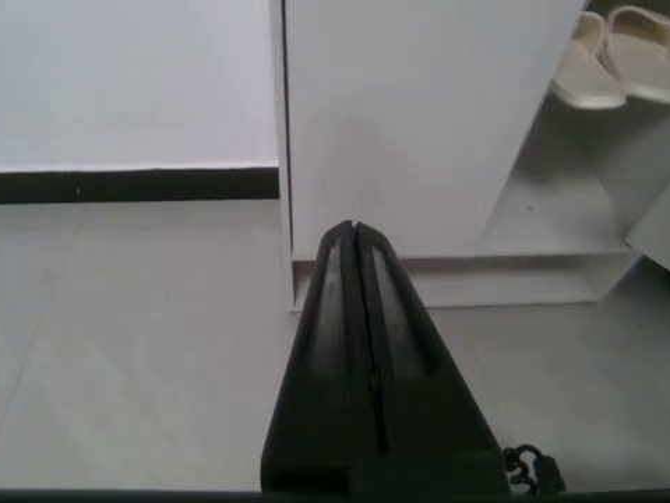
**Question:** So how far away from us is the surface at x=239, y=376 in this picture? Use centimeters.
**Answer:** 57.6 cm.

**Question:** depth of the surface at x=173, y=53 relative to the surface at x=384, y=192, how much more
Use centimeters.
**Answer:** 10.5 cm.

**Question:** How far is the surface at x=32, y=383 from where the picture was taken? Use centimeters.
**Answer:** 55.1 cm.

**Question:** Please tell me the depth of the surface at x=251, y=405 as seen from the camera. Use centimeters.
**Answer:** 55.5 cm.

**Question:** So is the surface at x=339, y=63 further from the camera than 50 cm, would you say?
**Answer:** Nope.

